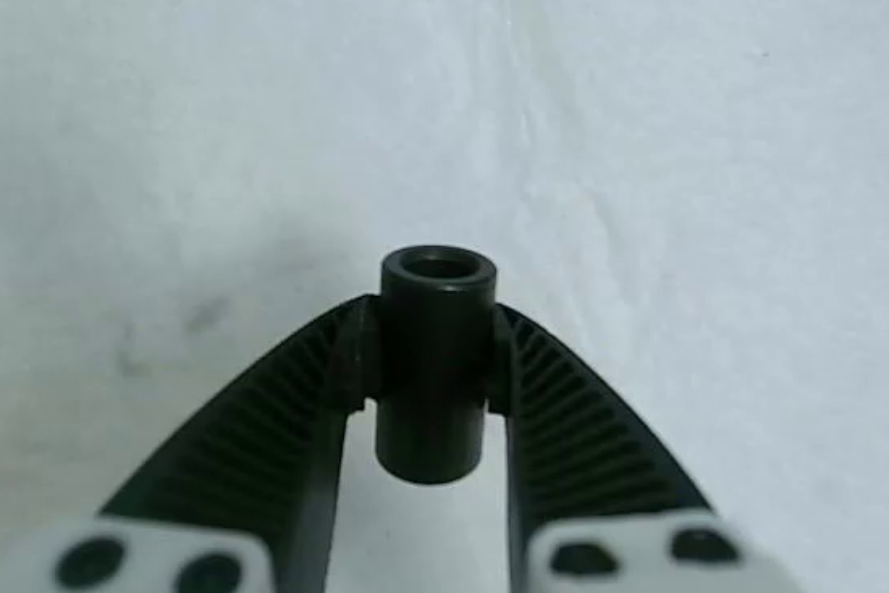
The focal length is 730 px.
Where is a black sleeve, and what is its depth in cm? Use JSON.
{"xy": [437, 357], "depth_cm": 12.6}
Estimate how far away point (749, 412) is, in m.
0.169
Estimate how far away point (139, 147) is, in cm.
19.1
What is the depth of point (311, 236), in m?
0.183
